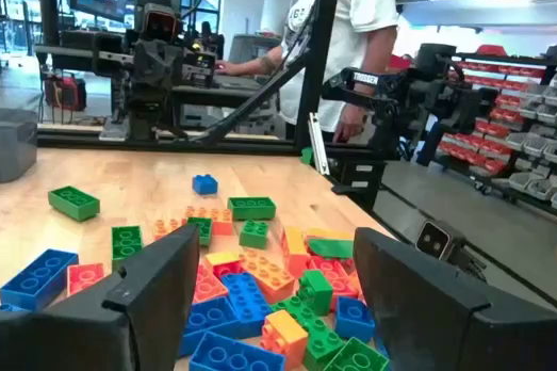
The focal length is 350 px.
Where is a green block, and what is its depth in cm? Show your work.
Position in the image: (72, 202)
Opposite edges: (51, 192), (96, 214)
Span in pixels = √((96 - 51)² + (214 - 192)²) = 50 px
True span ≈ 6.8 cm
Depth = focal length · true span / span in pixels = 350 · 6.8 / 50 = 47.6 cm
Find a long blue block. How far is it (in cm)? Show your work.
Position in the image: (250, 306)
Opposite edges: (241, 273), (256, 336)
Span in pixels = √((256 - 241)² + (336 - 273)²) = 65 px
True span ≈ 6.1 cm
Depth = focal length · true span / span in pixels = 350 · 6.1 / 65 = 32.8 cm
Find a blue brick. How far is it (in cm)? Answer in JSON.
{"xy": [37, 285], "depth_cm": 29.8}
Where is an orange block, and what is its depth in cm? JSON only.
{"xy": [283, 334], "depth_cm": 26.7}
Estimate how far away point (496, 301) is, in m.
0.059
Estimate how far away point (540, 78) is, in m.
3.089
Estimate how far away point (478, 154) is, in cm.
348.3
